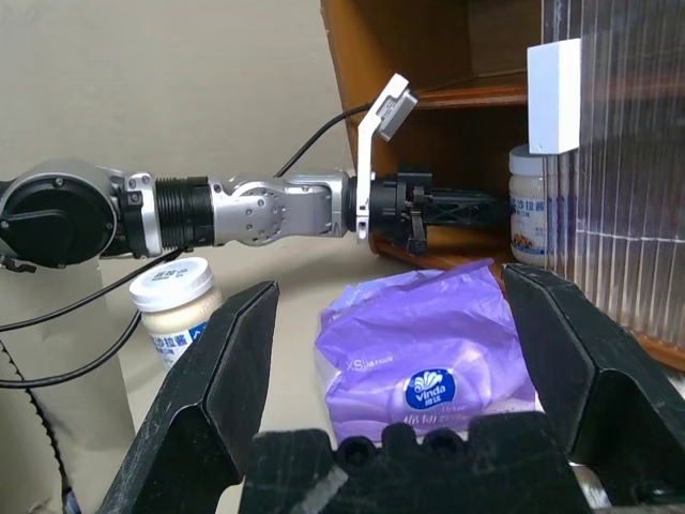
**Question:** Does the blue-printed label at x=431, y=388 measure less than 3.3 cm from side to side?
**Answer:** yes

**Question:** What's the depth of the blue-printed label at x=431, y=388 in this frame (centimetres)? A rough figure will do. Just the number.
**Answer:** 20

**Question:** The white bottle at x=177, y=297 — depth (centimetres)? A rough figure will do. Just the number.
**Answer:** 27

